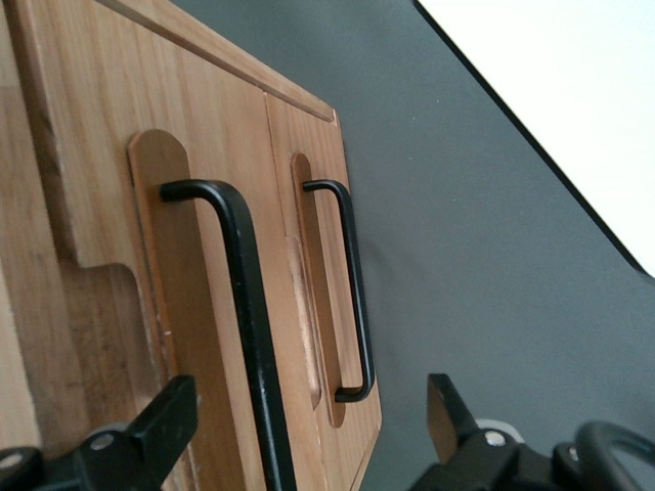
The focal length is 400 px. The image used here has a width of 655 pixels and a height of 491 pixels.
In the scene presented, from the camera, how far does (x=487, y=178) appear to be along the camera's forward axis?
1.216ft

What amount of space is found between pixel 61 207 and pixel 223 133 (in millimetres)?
101

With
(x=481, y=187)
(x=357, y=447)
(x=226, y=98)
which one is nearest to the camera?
(x=226, y=98)

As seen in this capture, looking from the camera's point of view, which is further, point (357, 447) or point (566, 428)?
point (566, 428)

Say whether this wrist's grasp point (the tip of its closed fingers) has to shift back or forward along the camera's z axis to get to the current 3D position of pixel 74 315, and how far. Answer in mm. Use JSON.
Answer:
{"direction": "back", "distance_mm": 36}

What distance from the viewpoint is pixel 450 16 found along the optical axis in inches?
14.09

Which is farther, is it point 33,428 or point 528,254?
point 528,254

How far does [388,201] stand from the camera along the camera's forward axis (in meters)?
0.41

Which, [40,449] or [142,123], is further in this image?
[142,123]

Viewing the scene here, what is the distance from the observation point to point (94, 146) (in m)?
0.13

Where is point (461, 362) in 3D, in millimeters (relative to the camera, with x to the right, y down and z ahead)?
(132, 120, 404)

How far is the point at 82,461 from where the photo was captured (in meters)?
0.09

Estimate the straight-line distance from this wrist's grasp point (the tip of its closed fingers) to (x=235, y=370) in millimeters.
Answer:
46

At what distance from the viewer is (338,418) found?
1.001 feet

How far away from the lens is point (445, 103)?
37.3 centimetres

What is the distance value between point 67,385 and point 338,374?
0.22 metres

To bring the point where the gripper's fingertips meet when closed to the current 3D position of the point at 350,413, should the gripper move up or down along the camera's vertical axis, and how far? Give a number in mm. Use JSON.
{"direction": "down", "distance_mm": 92}

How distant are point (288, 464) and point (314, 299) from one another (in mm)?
141

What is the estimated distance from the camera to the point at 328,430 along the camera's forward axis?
0.29 meters

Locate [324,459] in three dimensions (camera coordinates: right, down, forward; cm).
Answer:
(-0.5, 15.3, 27.9)

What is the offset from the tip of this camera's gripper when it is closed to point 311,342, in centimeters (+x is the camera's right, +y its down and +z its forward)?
(-0.5, 1.5, 12.5)

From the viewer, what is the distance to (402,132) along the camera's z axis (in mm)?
390

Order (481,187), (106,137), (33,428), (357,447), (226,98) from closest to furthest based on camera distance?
(33,428), (106,137), (226,98), (357,447), (481,187)

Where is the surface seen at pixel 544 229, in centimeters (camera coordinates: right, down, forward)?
(19.6, -1.5, 36.1)

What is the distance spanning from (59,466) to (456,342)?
365 mm

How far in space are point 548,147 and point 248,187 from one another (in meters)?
0.28

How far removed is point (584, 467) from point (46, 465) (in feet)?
0.42
